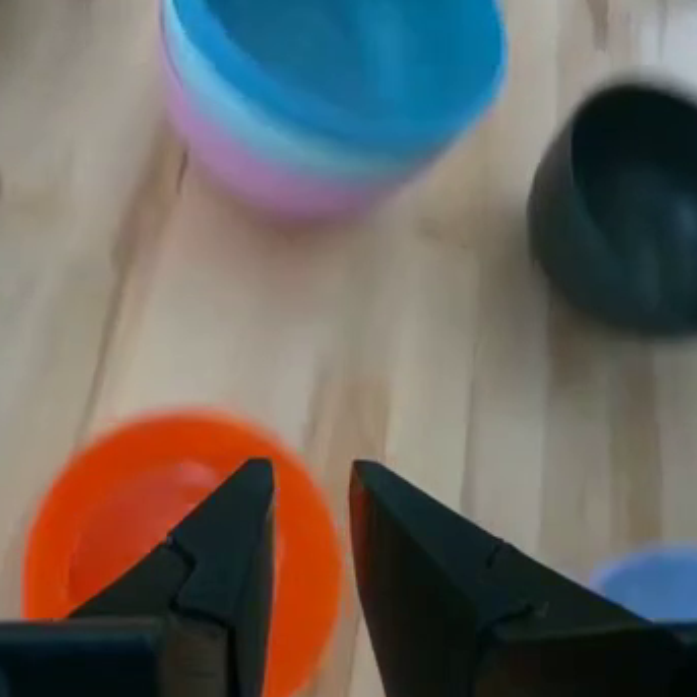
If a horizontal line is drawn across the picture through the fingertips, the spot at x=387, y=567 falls below it.
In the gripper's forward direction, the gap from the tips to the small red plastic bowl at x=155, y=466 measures 150 mm.
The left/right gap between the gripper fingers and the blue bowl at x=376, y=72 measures 50 mm to the right.
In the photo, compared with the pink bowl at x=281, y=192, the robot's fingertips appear lower.
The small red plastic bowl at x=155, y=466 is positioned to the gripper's left.
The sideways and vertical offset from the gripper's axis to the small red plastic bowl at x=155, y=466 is 52 mm to the left and 76 mm down.
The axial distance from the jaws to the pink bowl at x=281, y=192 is 198 mm.
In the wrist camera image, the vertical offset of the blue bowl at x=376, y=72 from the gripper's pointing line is 84 mm up.
